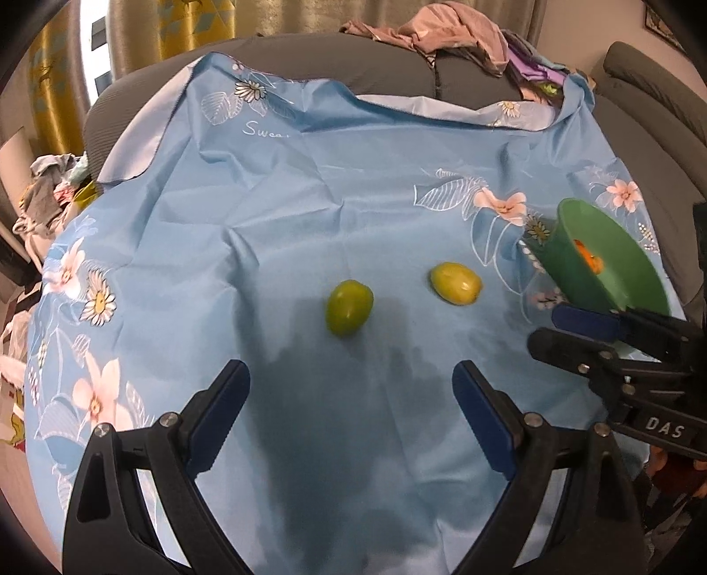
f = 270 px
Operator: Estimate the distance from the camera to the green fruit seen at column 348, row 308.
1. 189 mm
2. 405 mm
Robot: 1.
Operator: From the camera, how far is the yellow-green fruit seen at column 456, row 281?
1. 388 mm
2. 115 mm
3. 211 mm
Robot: 3.
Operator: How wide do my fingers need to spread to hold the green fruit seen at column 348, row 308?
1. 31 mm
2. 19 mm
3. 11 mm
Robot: 1.
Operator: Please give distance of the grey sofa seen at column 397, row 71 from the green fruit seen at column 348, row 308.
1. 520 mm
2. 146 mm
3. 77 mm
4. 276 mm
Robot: 1.
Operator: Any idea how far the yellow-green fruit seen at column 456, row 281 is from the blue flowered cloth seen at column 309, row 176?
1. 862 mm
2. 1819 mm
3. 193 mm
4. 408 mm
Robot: 3.
